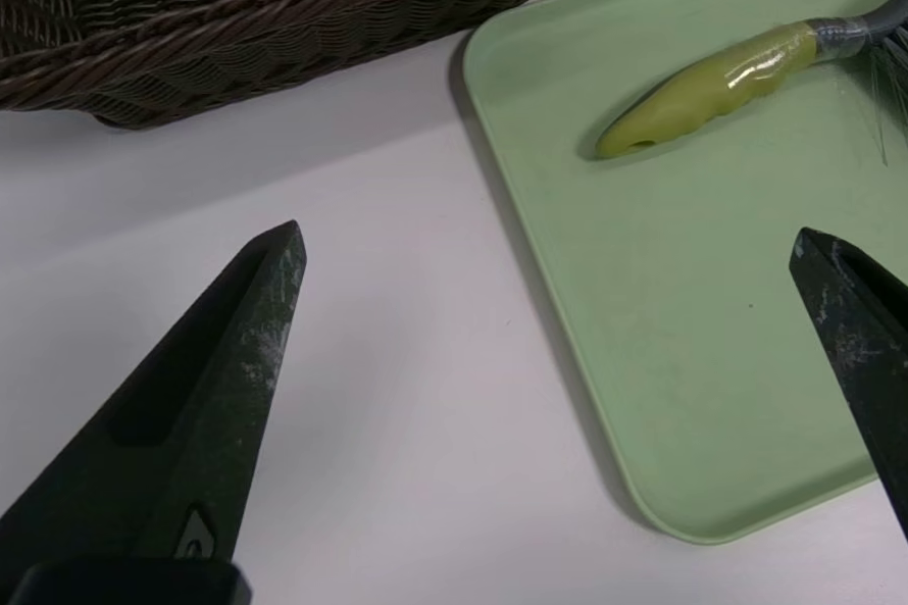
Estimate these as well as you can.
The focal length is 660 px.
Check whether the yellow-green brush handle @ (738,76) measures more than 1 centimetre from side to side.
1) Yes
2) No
1
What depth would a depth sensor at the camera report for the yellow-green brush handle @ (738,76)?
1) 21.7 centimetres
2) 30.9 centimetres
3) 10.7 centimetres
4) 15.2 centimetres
2
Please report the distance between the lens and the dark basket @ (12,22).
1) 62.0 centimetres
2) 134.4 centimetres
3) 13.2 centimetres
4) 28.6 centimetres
4
